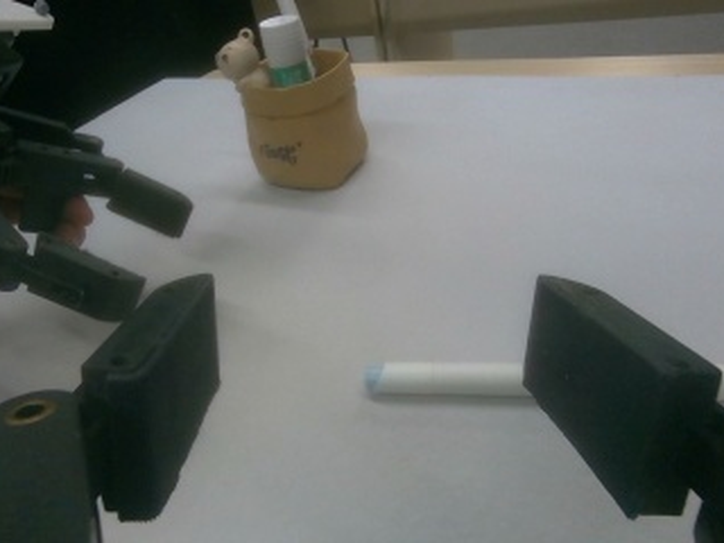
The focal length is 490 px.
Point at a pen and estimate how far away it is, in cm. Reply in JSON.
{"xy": [449, 378], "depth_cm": 19.4}
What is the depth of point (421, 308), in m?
0.242
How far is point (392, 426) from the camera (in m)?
0.195
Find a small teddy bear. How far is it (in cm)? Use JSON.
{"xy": [238, 57], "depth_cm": 31.1}
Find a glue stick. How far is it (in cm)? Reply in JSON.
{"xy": [286, 39], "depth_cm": 30.7}
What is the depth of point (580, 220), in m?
0.267
